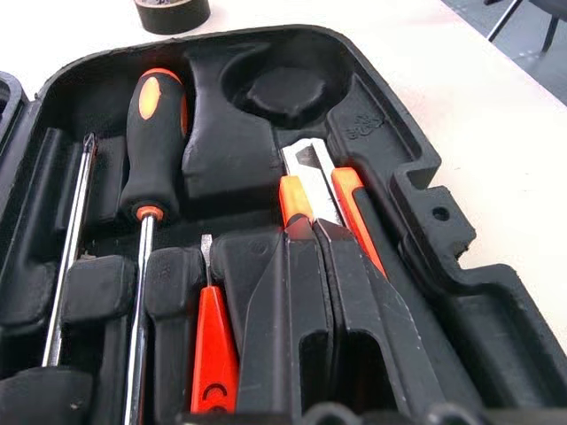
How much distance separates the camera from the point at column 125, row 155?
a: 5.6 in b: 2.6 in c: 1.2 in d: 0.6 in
a
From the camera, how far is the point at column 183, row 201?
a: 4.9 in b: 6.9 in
a
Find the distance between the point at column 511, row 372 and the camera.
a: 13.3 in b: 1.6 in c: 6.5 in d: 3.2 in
d
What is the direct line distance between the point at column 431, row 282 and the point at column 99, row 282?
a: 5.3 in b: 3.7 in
b
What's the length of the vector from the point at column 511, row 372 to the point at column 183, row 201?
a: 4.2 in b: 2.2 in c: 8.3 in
a
